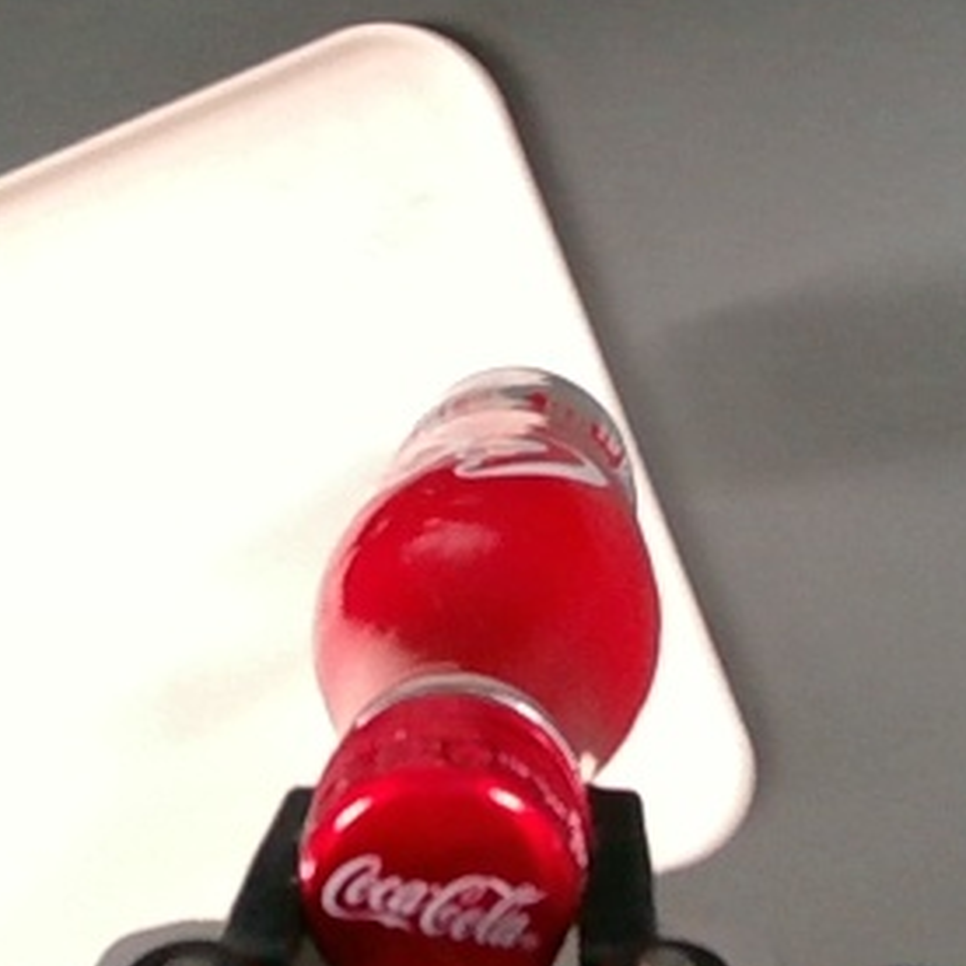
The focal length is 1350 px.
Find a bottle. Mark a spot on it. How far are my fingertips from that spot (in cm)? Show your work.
Where the fingertips would meet: pixel (442, 867), depth ~ 15.5 cm
Bottle: pixel (491, 593), depth ~ 17.3 cm
Ahead = object depth - fingertip depth = 17.3 - 15.5 = 1.8 cm
Right of the fingertips ~ 0.5 cm
Down from the fingertips ~ -2.9 cm
Straight-line distance = sqrt(ahead**2 + right**2 + down**2) = sqrt(1.8**2 + 0.5**2 + (-2.9)**2) = 3.4 cm
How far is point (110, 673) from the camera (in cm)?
42.5
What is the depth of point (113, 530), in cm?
41.4
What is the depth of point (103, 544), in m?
0.416
